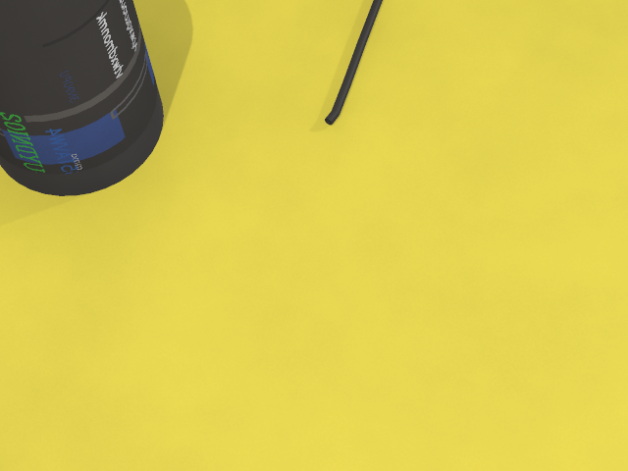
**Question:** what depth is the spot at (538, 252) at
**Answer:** 44.7 cm.

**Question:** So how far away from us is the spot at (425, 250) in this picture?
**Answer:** 45.1 cm.

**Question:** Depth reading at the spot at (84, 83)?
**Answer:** 42.4 cm.

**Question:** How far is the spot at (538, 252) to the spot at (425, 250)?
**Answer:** 4.1 cm.

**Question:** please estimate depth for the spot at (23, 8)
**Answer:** 38.5 cm.

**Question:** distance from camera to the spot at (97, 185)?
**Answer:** 47.1 cm.

